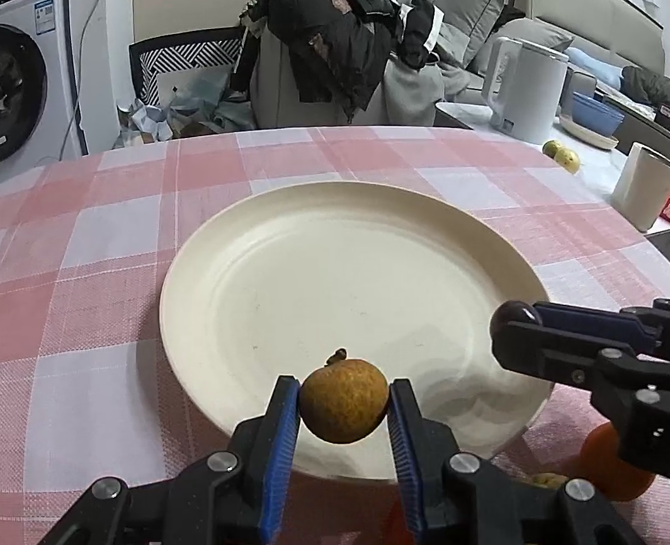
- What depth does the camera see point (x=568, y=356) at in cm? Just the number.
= 13.1
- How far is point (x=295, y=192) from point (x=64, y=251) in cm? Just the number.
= 20.8
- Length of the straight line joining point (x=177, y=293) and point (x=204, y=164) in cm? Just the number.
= 23.3
